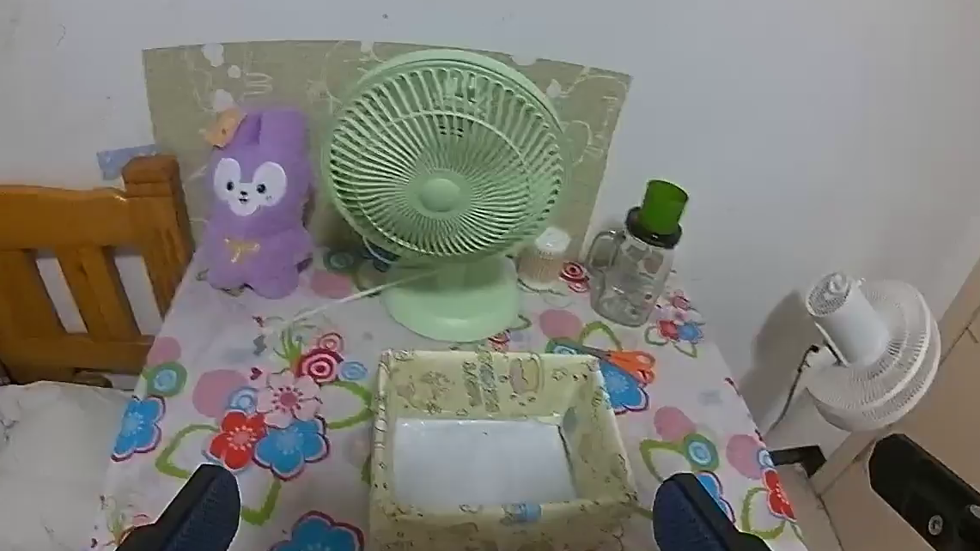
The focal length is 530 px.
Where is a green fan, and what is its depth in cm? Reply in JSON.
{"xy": [443, 161], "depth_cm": 40.9}
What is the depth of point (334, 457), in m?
0.48
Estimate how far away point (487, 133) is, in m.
0.39
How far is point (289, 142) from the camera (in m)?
0.56
